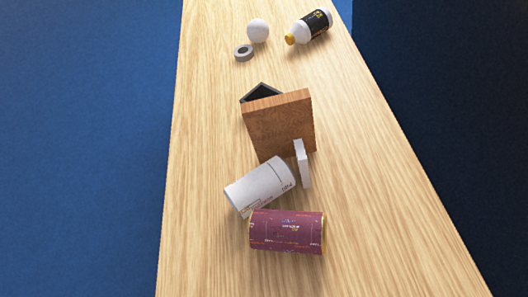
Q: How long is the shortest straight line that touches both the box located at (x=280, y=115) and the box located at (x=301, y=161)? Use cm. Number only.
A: 3.2
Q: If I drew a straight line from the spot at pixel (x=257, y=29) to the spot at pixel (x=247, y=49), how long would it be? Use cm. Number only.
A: 6.0
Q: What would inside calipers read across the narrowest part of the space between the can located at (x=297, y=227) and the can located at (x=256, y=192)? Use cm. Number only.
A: 0.5
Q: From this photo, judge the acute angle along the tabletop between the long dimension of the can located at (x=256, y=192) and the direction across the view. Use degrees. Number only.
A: 32
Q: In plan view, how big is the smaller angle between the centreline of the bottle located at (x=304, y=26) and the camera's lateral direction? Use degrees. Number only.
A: 36
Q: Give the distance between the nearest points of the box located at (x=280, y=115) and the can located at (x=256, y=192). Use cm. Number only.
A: 2.1
